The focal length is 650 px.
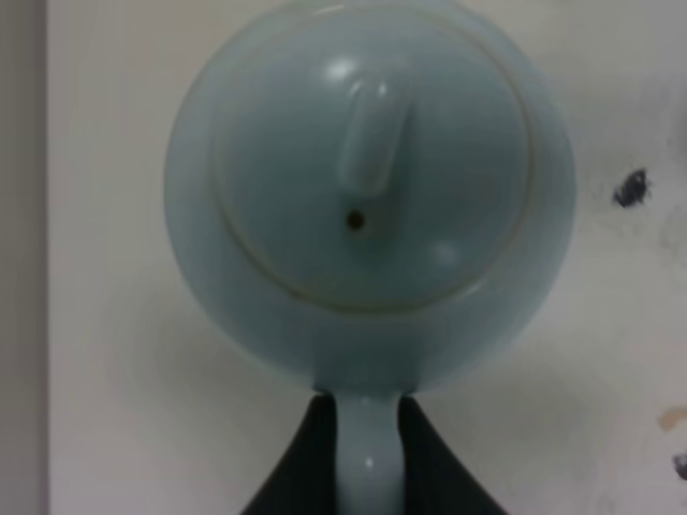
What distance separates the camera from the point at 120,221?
310 mm

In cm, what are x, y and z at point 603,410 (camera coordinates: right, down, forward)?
(8.0, 4.8, 20.3)

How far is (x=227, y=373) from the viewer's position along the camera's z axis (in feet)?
0.908

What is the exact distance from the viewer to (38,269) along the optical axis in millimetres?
339

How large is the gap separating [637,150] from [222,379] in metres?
0.181

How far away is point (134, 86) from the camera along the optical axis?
0.306 m

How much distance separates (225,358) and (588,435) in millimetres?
146

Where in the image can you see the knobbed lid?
[370, 141]

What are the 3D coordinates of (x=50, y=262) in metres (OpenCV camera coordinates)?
(-0.148, 0.004, 0.335)

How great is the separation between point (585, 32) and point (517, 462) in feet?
0.460

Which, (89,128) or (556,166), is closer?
(556,166)

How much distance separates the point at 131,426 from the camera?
1.002 feet

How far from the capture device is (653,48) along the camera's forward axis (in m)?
0.198

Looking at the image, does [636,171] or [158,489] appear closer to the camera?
[636,171]

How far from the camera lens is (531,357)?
8.45 inches

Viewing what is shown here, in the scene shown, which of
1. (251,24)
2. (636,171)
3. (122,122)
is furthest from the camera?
(122,122)

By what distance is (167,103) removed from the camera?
0.295 metres

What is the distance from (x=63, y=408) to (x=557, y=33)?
11.08 inches
